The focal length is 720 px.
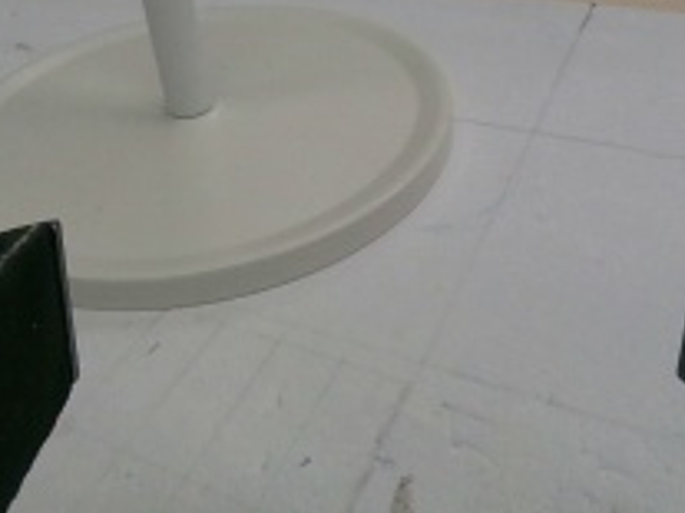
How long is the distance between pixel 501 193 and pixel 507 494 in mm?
115

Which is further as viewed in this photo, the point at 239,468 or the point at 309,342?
the point at 309,342

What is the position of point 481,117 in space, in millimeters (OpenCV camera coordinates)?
(55, -56, 289)

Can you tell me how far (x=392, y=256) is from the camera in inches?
9.00

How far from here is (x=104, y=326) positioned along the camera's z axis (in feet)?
0.70

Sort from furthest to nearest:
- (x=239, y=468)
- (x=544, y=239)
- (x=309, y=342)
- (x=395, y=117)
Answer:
(x=395, y=117), (x=544, y=239), (x=309, y=342), (x=239, y=468)

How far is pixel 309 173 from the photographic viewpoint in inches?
9.72

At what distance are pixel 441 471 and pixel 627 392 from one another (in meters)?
0.05

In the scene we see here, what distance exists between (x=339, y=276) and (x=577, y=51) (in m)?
0.18

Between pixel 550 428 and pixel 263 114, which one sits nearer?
pixel 550 428

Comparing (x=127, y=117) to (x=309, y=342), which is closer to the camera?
(x=309, y=342)

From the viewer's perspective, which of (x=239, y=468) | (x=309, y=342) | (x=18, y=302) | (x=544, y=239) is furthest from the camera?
(x=544, y=239)

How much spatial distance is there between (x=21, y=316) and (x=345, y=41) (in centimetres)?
26.5

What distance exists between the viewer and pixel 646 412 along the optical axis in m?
0.18

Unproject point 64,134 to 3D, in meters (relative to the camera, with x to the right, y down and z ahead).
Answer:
(-0.112, -0.049, 0.280)

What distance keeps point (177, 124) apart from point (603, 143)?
0.533 ft

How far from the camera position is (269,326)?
209 millimetres

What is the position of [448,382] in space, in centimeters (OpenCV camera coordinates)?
(2.7, 3.2, 19.0)

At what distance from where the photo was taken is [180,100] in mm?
278

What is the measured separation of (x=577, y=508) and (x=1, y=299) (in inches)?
5.22

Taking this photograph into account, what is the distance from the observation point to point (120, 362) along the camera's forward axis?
0.20 metres

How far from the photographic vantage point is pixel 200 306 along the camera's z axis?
8.51 inches

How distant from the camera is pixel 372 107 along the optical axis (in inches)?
10.91
